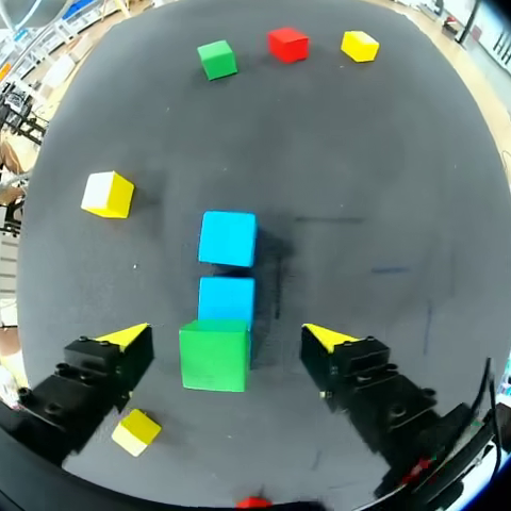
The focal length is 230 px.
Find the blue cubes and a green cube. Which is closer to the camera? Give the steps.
Blue cubes: at (227, 237), depth ≈ 12.8 cm
Green cube: at (216, 355), depth ≈ 9.1 cm
Depths: 9.1 < 12.8
Closer: green cube
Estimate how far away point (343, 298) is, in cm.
14.0
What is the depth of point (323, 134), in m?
0.156
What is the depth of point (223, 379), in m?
0.089
